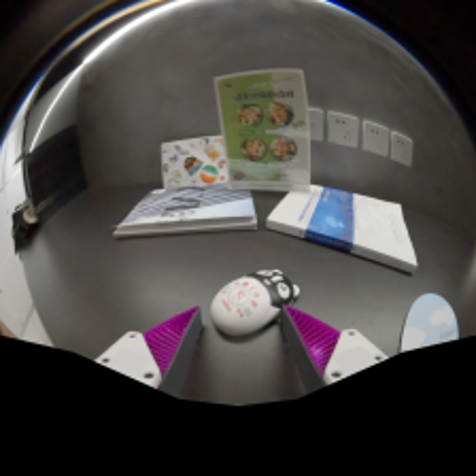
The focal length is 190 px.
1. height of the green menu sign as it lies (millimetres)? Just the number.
302
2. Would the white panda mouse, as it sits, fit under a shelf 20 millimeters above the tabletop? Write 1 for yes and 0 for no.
0
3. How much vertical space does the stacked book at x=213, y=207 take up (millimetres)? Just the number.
24
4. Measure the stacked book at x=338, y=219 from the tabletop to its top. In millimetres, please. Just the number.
32
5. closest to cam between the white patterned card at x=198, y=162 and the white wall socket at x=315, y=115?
white wall socket
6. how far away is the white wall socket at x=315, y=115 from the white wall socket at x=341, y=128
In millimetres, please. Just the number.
76
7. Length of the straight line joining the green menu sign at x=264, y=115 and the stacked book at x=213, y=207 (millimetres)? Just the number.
245
